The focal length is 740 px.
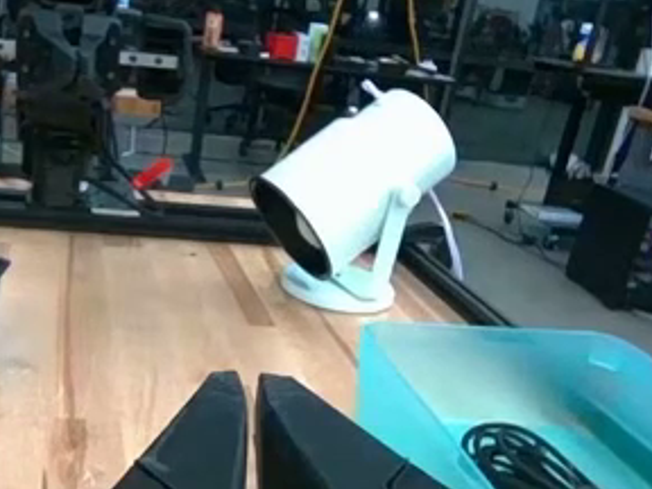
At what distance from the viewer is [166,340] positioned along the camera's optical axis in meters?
0.533

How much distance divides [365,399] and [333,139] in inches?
10.23

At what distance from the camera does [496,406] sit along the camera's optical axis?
0.520 metres

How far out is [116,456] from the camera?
1.270 feet

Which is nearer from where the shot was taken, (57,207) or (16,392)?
(16,392)

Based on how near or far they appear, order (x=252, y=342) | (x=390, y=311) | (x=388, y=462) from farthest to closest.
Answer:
(x=390, y=311) → (x=252, y=342) → (x=388, y=462)

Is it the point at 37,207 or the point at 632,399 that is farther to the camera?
the point at 37,207

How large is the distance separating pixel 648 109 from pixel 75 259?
332.7cm

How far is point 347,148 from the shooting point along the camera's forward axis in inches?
24.73

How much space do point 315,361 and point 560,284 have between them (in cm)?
334.0

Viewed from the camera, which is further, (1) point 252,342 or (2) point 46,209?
(2) point 46,209

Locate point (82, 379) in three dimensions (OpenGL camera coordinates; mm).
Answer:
(-157, -87, -455)

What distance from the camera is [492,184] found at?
200.79 inches

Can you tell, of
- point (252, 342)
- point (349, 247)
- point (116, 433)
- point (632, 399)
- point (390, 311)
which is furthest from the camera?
point (390, 311)

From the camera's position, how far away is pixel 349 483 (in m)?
0.072

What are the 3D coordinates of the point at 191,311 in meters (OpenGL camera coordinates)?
(-0.110, -0.054, -0.591)

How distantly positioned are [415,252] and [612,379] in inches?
12.47

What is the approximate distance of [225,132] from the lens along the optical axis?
4.317 meters

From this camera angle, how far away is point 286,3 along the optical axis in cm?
418.6

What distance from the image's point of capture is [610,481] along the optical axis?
468 millimetres

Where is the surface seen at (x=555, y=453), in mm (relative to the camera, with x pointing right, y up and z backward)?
(127, -118, -435)

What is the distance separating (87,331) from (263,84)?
3657 millimetres

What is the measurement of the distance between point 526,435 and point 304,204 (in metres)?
0.249
